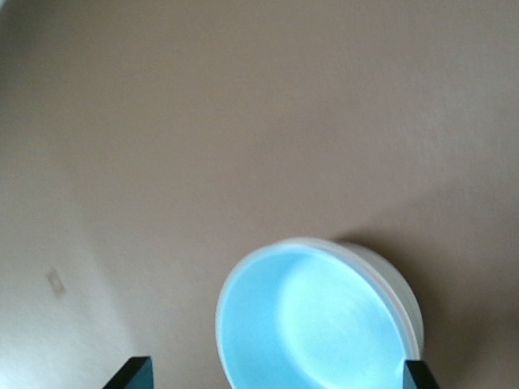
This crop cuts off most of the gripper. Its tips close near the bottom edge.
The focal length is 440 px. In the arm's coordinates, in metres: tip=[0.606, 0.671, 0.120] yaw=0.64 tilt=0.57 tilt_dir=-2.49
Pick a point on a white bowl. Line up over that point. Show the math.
White bowl: at (405, 289)
Where the gripper would land: (396, 290)
Offset right in the image ≈ 0.004 m
Offset up in the image ≈ 0.001 m
Image right, in the arm's axes = (cos(yaw), sin(yaw)) = (cos(0.64), sin(0.64)) = (0.802, 0.597)
Image up, in the arm's axes = (-sin(yaw), cos(yaw)) = (-0.597, 0.802)
Move = offset right · image right + offset up · image up = 0.004 · (0.802, 0.597) + 0.001 · (-0.597, 0.802) = (0.003, 0.003) m
New position = tip + move = (0.606, 0.671) + (0.003, 0.003) = (0.609, 0.674) m
Distance to move = √(0.003² + 0.003²) = 0.004 m
Lined up to begin with (within 0.02 m)? 0.004 < 0.02, so yes
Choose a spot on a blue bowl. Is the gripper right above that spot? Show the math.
Blue bowl: at (315, 362)
Where the gripper would land: (396, 290)
Offset right in the image ≈ -0.051 m
Offset up in the image ≈ -0.054 m
Image right, in the arm's axes = (cos(yaw), sin(yaw)) = (cos(0.64), sin(0.64)) = (0.802, 0.597)
Image up, in the arm's axes = (-sin(yaw), cos(yaw)) = (-0.597, 0.802)
Move = offset right · image right + offset up · image up = -0.051 · (0.802, 0.597) + (-0.054) · (-0.597, 0.802) = (-0.009, -0.074) m
New position = tip + move = (0.606, 0.671) + (-0.009, -0.074) = (0.597, 0.597) m
Distance to move = √((-0.009)² + (-0.074)²) = 0.075 m
Lined up (within 0.02 m)? 0.075 ≥ 0.02, so no
